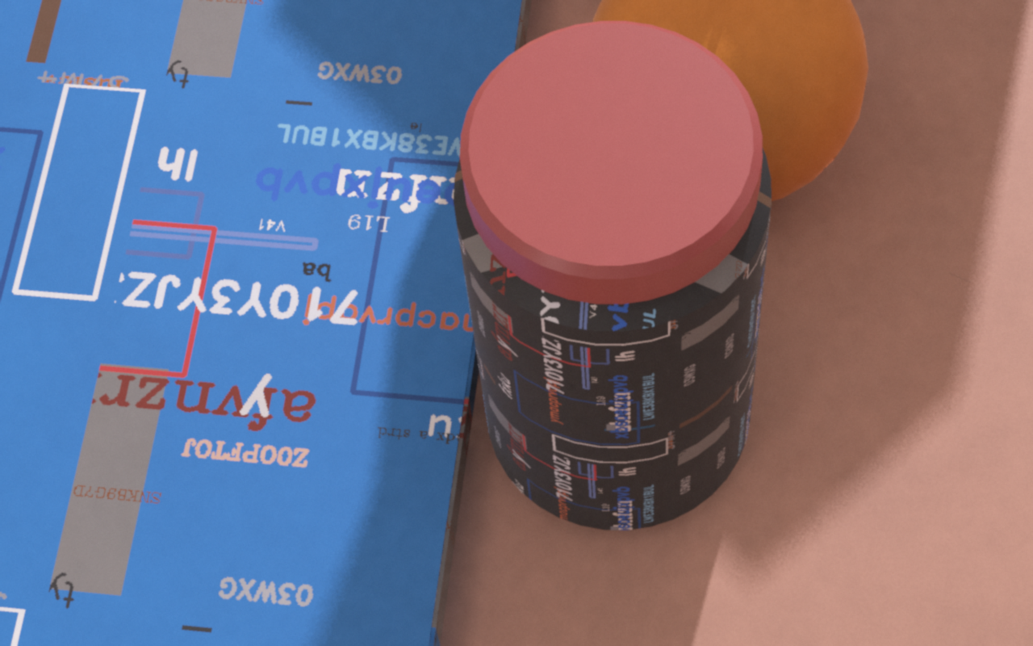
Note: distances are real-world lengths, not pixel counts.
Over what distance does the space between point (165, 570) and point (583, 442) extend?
116mm

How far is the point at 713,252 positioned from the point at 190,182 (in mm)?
202

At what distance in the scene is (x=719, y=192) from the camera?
0.46 metres

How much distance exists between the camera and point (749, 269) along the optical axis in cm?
47.6

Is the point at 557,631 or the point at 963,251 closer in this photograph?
the point at 557,631

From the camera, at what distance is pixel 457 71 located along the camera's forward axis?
2.044ft

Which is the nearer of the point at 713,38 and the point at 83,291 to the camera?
the point at 713,38

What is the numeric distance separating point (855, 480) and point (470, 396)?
102mm

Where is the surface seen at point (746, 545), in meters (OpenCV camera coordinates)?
(0.059, 0.057, 0.569)

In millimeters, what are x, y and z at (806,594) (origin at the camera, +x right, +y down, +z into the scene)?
(73, 69, 562)

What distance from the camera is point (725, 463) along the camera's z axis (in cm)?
56.0

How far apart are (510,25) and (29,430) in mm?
176

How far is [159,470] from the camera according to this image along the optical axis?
1.876 ft

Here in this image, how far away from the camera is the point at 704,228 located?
17.88 inches

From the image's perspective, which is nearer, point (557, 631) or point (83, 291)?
point (557, 631)

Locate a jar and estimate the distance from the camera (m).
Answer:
[614,269], 0.451 m

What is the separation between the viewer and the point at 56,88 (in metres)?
0.63

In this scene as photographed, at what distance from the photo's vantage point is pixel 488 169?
46.3cm
